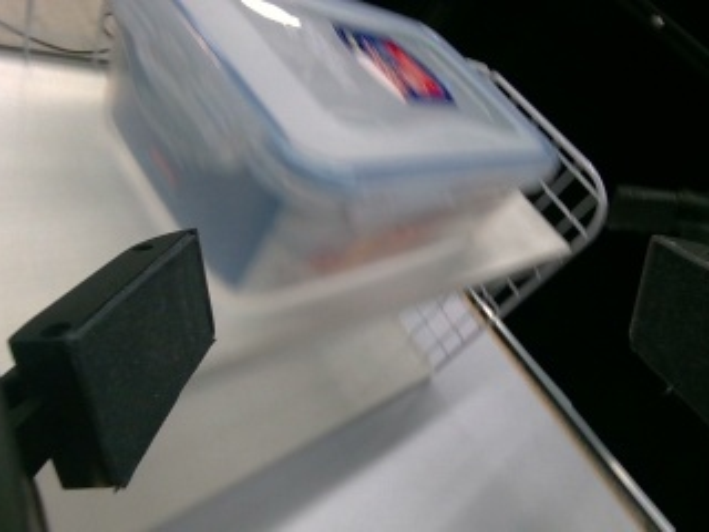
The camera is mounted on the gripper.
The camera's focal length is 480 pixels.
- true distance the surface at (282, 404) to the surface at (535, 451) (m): 0.284
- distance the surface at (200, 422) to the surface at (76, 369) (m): 0.292
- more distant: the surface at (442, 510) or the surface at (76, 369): surface at (442, 510)
